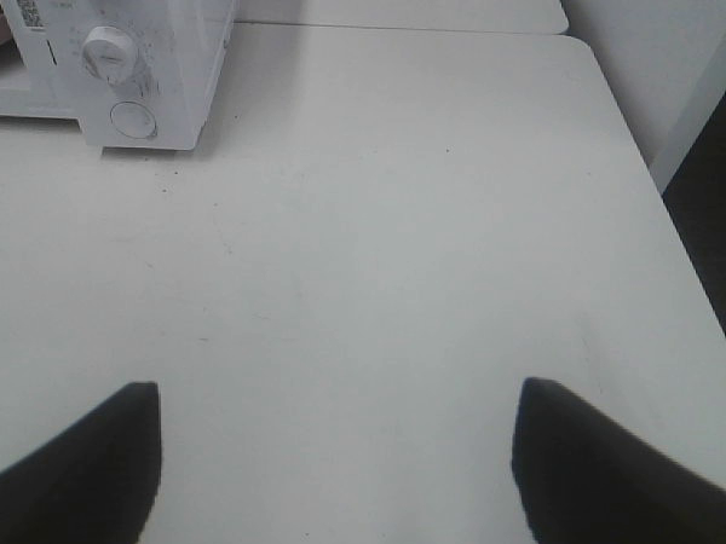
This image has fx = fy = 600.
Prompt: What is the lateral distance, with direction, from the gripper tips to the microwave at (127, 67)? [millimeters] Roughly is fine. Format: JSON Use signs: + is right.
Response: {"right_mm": -144}

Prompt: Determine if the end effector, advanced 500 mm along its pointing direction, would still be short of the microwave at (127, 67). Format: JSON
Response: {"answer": false}

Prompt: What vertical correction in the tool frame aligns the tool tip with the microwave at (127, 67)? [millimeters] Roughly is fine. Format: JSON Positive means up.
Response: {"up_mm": 50}

